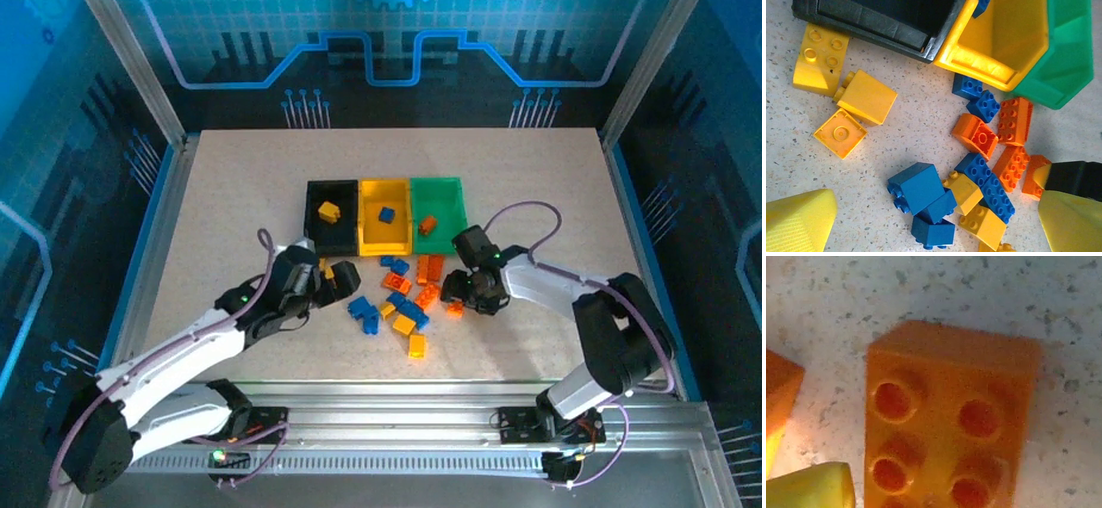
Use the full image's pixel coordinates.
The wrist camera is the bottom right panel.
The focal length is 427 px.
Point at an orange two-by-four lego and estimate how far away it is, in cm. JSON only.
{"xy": [945, 451], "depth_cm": 8.2}
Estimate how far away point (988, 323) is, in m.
0.094
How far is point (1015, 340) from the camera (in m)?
0.091
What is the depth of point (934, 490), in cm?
8.5
